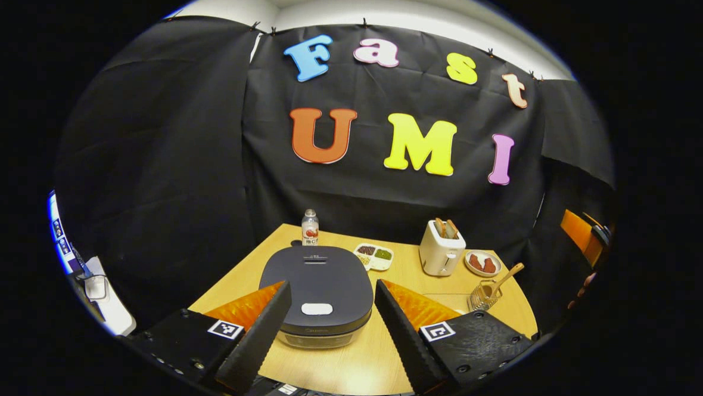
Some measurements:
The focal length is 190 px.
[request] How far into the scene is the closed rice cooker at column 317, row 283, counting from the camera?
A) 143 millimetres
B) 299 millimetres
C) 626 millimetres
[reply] B) 299 millimetres
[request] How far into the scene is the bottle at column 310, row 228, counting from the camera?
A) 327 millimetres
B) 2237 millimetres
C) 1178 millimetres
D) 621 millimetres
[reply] D) 621 millimetres
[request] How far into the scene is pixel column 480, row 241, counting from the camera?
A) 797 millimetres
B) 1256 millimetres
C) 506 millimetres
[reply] A) 797 millimetres
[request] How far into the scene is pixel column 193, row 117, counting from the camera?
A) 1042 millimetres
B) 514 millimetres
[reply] B) 514 millimetres
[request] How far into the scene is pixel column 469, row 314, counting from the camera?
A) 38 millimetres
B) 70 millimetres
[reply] B) 70 millimetres
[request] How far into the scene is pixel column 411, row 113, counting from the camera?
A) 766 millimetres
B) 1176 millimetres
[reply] A) 766 millimetres
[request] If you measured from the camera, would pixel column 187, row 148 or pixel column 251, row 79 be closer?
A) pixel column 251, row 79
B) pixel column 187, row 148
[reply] B) pixel column 187, row 148
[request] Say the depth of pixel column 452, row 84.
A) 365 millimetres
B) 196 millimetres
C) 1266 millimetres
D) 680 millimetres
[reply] D) 680 millimetres
